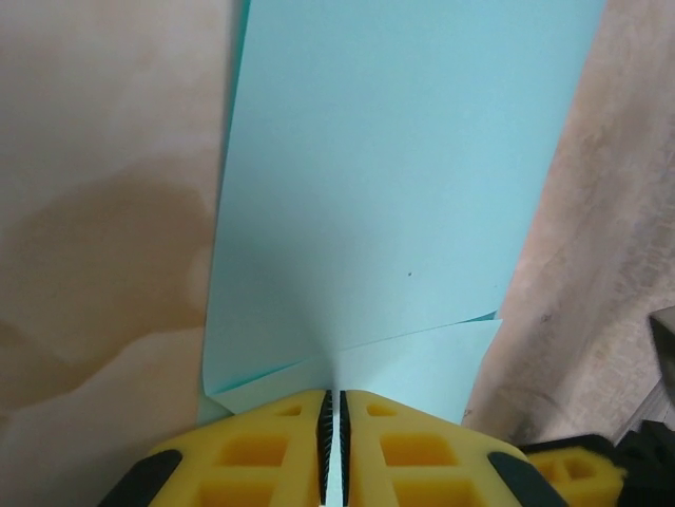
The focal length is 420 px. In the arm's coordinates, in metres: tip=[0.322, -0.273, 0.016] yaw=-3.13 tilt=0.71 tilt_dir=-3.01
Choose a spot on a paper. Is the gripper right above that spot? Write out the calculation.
Paper: at (391, 190)
Where the gripper would land: (327, 403)
Gap right in the picture ≈ 0.016 m
Gap up in the picture ≈ 0.047 m
Picture right, in the arm's axes = (cos(yaw), sin(yaw)) = (cos(-3.13), sin(-3.13)) = (-1.000, -0.012)
Picture up, in the arm's axes = (-sin(yaw), cos(yaw)) = (0.012, -1.000)
Move = gap right · picture right + gap up · picture up = 0.016 · (-1.000, -0.012) + 0.047 · (0.012, -1.000) = (-0.015, -0.047) m
New position = tip + move = (0.322, -0.273) + (-0.015, -0.047) = (0.307, -0.320) m
Length of the move = √((-0.015)² + (-0.047)²) = 0.049 m
Lined up (within 0.02 m)? 0.049 ≥ 0.02, so no
